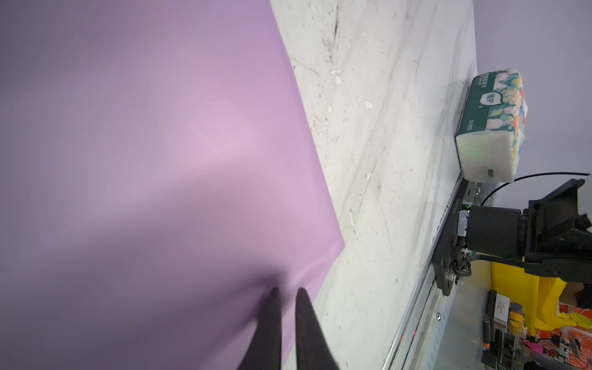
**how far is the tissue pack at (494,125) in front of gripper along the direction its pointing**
around 0.210 m

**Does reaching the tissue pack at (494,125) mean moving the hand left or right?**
right

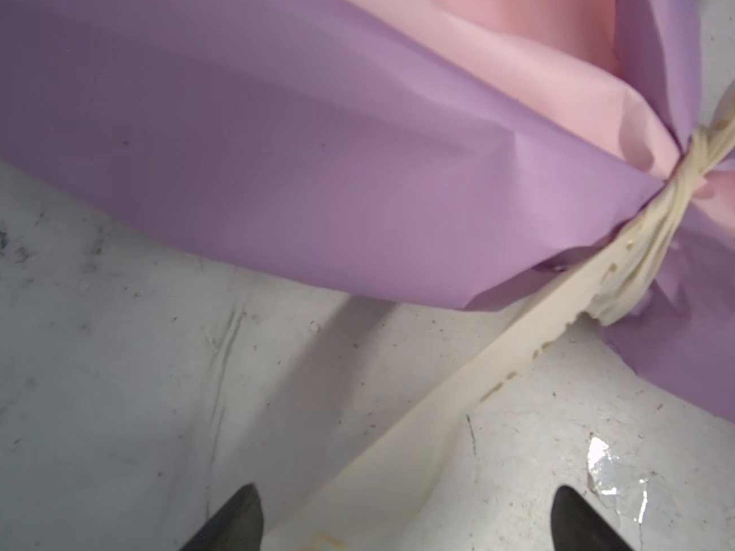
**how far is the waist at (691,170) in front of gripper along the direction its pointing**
around 0.031 m

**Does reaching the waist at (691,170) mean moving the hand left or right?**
right

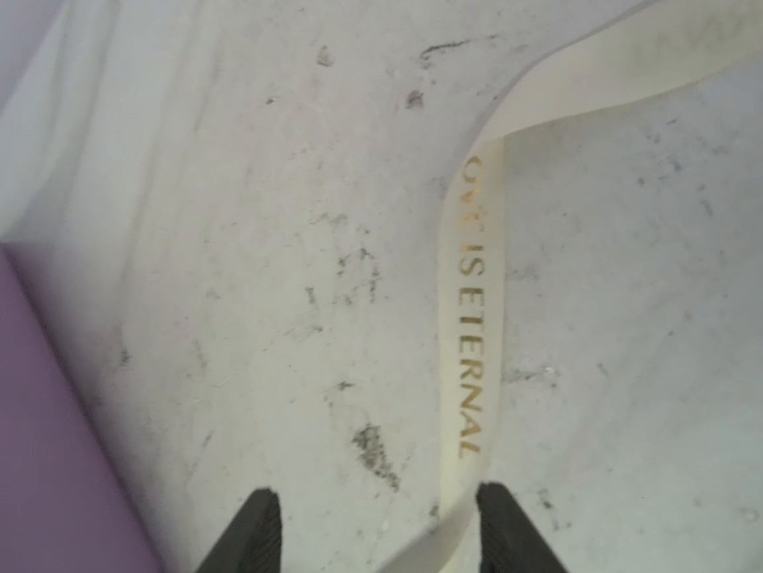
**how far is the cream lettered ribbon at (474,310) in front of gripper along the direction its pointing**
around 0.082 m

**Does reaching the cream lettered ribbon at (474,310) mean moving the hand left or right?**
right

